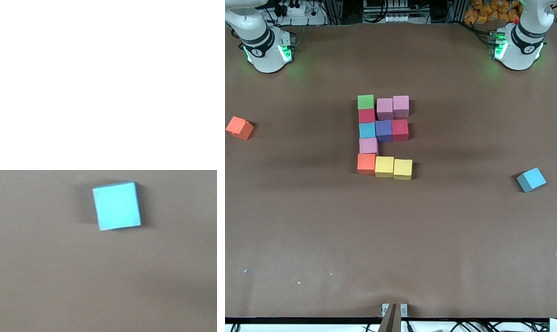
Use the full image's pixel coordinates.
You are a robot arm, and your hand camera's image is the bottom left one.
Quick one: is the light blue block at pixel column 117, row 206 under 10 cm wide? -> yes
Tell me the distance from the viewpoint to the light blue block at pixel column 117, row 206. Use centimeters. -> 51.5
